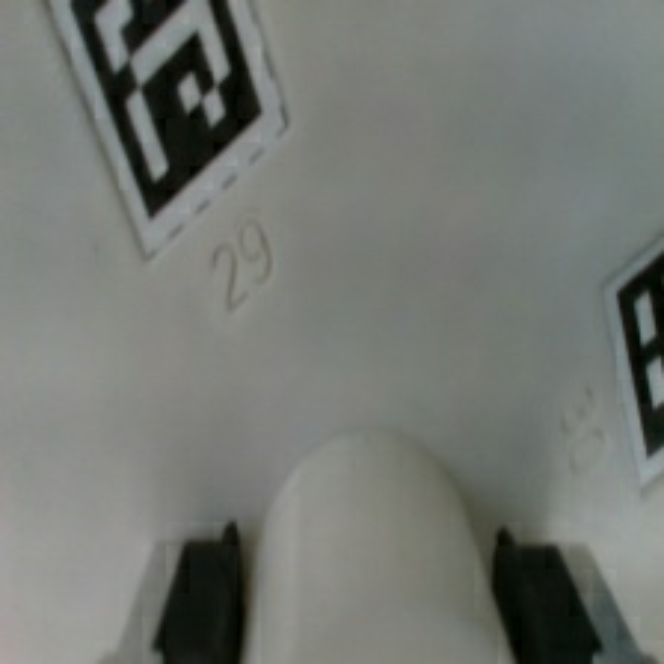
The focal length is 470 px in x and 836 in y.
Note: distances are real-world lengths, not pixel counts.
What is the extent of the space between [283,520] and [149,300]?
0.089 feet

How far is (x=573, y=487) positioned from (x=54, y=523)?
8.6 cm

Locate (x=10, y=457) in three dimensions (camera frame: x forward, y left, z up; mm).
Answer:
(73, 51, -11)

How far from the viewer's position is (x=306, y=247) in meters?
0.069

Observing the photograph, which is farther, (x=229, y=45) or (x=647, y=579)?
(x=647, y=579)

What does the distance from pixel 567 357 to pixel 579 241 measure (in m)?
0.010

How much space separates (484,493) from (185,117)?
0.058 m

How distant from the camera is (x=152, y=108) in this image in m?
0.065

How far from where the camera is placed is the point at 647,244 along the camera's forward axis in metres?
0.072

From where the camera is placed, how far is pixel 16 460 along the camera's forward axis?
0.239 feet

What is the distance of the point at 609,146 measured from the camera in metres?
0.069

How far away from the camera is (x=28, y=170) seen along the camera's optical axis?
0.215 feet

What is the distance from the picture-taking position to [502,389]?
2.95 inches

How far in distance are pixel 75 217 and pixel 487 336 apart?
2.43 inches

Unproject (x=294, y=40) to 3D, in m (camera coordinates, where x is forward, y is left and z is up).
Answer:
(0.064, 0.006, 0.022)

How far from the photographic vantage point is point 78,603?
0.078m

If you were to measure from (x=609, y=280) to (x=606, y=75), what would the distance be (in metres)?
0.017

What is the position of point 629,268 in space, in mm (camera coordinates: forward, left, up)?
(73, -45, 5)

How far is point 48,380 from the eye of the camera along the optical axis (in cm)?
7.1
